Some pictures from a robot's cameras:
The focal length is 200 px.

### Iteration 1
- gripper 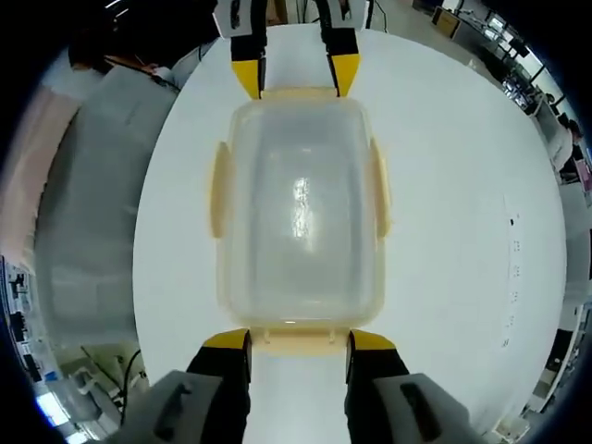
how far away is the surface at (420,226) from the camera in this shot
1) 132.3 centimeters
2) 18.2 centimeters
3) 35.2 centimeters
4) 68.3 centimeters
2)
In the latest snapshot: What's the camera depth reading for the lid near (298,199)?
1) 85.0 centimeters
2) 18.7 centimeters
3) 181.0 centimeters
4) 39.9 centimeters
2)
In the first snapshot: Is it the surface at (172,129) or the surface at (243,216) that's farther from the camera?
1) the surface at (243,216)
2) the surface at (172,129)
2)

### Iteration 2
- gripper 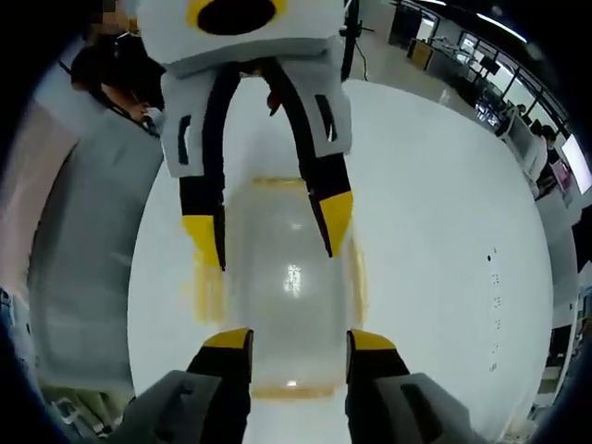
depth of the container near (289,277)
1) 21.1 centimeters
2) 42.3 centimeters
1)
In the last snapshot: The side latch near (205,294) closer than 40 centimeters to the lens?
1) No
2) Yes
2)
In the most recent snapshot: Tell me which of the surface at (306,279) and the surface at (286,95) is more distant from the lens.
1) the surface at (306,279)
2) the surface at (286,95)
1)
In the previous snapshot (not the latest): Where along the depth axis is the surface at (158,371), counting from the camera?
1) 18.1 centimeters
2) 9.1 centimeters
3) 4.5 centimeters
1)
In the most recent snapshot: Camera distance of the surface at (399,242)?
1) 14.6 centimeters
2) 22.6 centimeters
2)
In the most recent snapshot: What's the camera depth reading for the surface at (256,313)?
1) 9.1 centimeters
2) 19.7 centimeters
2)
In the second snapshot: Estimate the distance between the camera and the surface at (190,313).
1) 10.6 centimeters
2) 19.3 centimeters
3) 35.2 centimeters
2)
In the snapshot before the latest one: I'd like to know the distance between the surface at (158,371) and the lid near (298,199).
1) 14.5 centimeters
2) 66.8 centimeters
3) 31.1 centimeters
3)
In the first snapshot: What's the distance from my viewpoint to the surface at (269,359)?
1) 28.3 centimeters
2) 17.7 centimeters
2)
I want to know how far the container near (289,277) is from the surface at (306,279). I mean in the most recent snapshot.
1.9 centimeters
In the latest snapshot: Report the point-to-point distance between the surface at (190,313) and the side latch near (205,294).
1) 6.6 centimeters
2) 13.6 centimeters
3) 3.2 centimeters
3)
